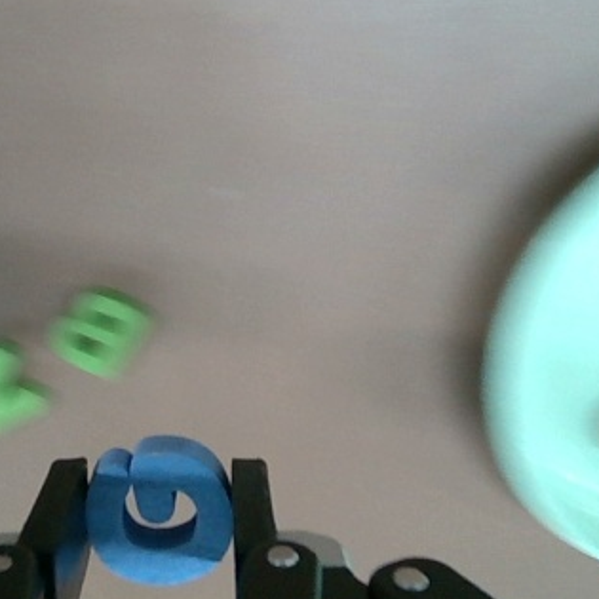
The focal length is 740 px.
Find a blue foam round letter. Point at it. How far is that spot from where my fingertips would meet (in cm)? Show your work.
Where the fingertips would meet: at (157, 496), depth ≈ 16.4 cm
Blue foam round letter: at (170, 464), depth ≈ 14.7 cm
Ahead = object depth - fingertip depth = 14.7 - 16.4 = -1.7 cm
Right of the fingertips ≈ 0.4 cm
Down from the fingertips ≈ -1.3 cm
Total distance = sqrt(ahead^2 + right^2 + down^2) = sqrt((-1.7)^2 + 0.4^2 + (-1.3)^2) = 2.2 cm
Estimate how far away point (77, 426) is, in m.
0.290
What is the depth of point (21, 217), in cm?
26.3
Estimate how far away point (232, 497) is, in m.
0.141
